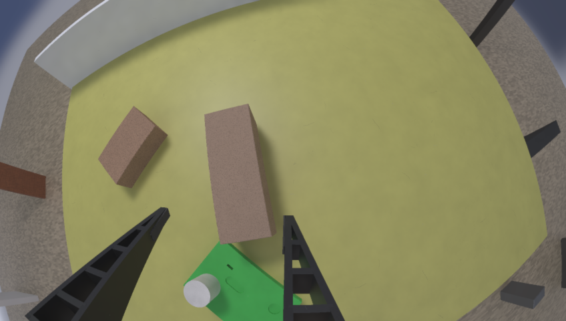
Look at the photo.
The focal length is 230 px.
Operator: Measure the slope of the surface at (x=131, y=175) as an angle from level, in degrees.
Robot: 90
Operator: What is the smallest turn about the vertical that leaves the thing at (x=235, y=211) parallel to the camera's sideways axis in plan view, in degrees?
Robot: 79
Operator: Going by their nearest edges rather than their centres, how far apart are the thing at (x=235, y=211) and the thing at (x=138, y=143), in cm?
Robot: 12.7
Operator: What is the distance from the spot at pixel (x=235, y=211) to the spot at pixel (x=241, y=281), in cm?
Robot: 14.7
